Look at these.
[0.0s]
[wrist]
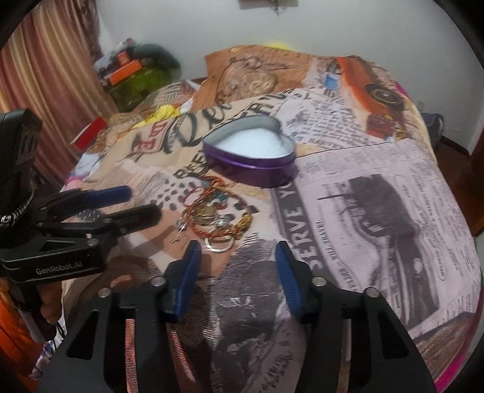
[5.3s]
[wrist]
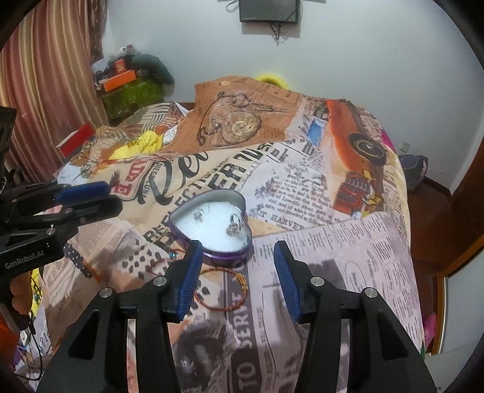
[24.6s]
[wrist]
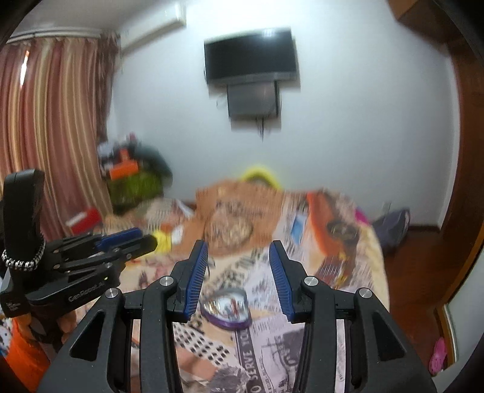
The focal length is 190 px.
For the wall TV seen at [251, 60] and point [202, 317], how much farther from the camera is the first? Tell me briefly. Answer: About 814 millimetres further away.
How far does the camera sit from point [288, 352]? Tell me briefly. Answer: The camera is 233 millimetres from point [288, 352].
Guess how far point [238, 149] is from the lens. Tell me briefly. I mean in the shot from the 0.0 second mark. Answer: Somewhere near 202 millimetres.
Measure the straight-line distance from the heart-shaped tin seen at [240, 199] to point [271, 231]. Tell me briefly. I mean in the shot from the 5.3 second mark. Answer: Straight line: 58 millimetres.
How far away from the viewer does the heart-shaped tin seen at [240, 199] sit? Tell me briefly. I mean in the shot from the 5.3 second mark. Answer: 246 millimetres or so.
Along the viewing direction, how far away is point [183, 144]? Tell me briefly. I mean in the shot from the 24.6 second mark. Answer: It's about 1679 millimetres away.
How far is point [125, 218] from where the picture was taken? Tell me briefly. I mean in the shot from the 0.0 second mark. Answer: Somewhere near 113 millimetres.
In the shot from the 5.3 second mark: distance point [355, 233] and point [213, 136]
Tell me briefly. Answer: That's roughly 480 millimetres.
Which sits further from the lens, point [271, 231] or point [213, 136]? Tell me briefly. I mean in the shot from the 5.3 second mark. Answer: That's point [213, 136].
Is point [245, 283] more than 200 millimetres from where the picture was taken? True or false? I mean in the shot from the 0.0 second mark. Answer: false
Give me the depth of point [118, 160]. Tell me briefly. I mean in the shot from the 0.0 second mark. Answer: It's about 329 millimetres away.
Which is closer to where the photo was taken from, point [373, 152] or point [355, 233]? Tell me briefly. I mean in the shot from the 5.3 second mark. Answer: Point [355, 233] is nearer the lens.
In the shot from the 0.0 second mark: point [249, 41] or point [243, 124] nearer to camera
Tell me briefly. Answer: Point [243, 124] is the nearer one.
